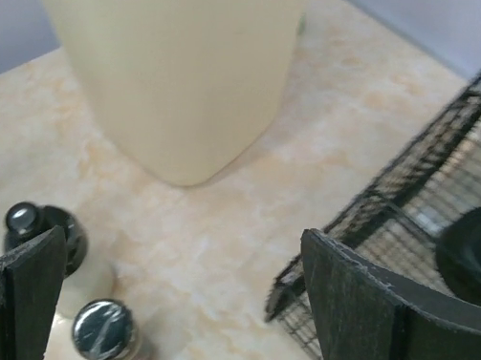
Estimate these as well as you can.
A hand reaching in from which edge of the photo is less likely to knock the black-lidded jar @ 111,343, left or right? -> right
Suppose a hand presses on the camera-view right side of the bottle @ 88,284 and shoves it sideways; will the bottle @ 88,284 go away from the gripper or toward the gripper? -> away from the gripper
